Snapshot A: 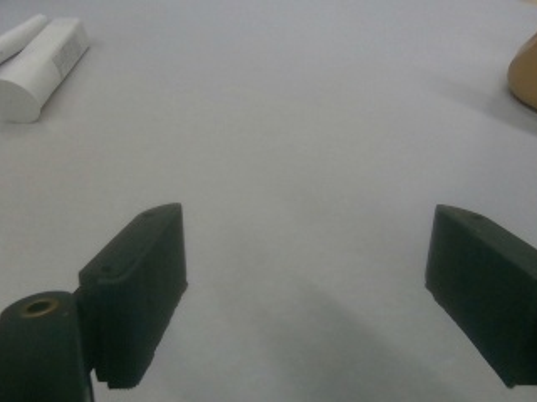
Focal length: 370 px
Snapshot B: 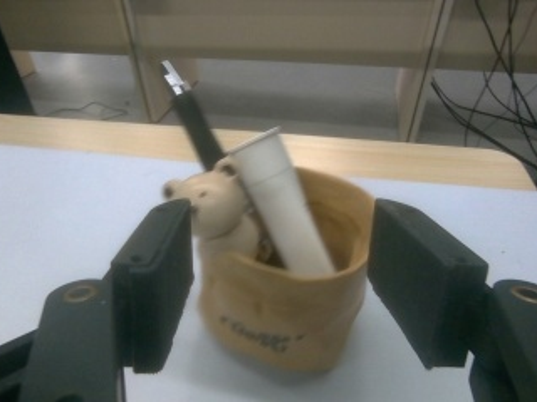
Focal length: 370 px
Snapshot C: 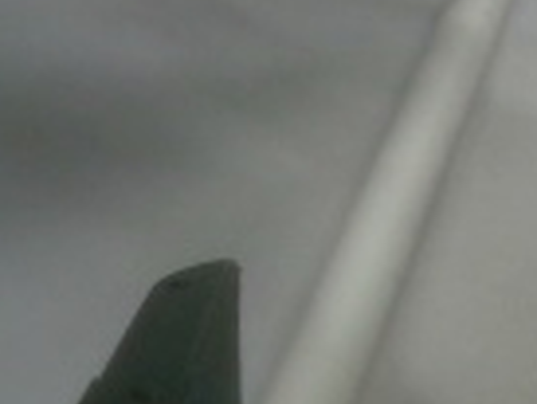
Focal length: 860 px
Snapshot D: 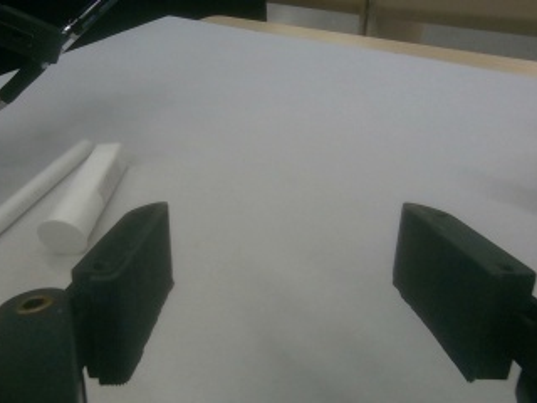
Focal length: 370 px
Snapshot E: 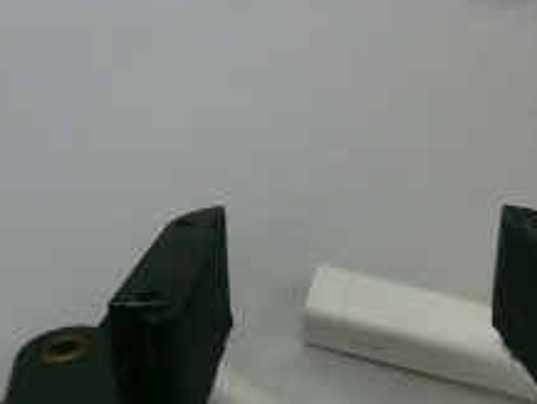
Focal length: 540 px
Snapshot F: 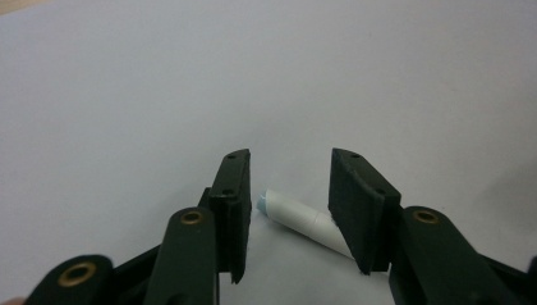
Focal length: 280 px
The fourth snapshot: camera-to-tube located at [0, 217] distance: 22.0 cm
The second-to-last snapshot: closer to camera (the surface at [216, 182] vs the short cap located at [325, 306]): The short cap located at [325, 306]
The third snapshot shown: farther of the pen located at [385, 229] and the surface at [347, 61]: The surface at [347, 61]
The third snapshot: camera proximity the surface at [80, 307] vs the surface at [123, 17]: The surface at [80, 307]
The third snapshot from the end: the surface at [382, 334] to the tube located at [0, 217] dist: 23.0 cm
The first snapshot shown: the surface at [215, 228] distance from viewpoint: 15.9 cm
